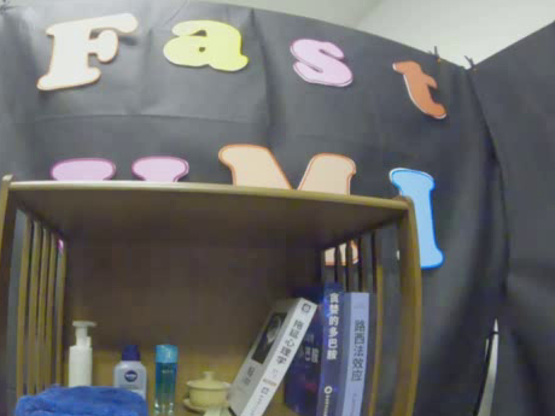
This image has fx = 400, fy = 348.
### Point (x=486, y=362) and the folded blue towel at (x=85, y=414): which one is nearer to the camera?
The folded blue towel at (x=85, y=414)

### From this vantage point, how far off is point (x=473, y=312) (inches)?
Roughly 40.9 inches

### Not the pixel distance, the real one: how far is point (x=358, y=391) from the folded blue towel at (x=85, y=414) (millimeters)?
Roughly 425 millimeters

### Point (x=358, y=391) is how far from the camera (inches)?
Roughly 22.5 inches

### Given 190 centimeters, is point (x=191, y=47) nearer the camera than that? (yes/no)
Yes

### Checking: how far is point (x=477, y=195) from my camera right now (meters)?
Roughly 1.168 meters

